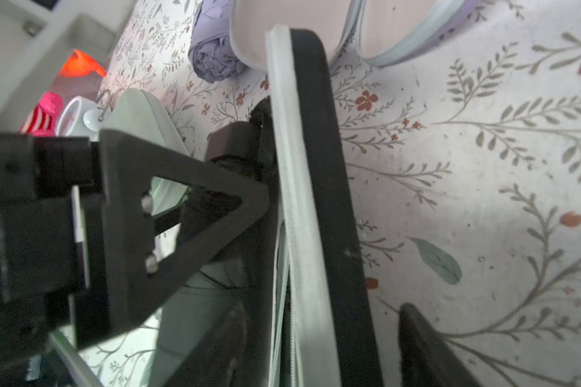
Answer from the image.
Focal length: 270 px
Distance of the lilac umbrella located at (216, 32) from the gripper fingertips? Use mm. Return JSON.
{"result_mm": 227}

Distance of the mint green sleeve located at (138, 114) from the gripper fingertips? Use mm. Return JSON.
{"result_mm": 289}

